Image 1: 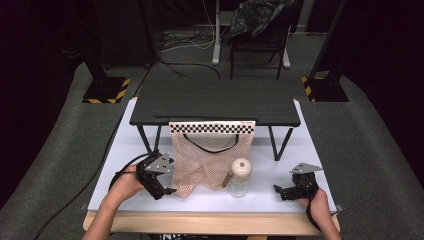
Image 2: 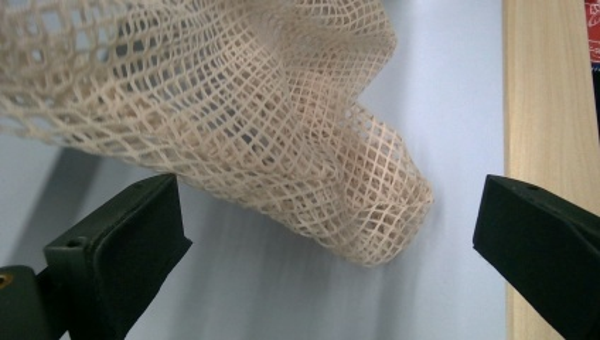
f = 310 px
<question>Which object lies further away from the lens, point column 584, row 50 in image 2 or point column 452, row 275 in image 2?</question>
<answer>point column 584, row 50 in image 2</answer>
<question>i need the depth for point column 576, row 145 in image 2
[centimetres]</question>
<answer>17.9</answer>
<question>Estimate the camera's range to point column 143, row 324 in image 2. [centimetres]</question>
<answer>18.1</answer>
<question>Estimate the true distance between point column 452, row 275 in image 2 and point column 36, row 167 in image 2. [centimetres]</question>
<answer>28.6</answer>
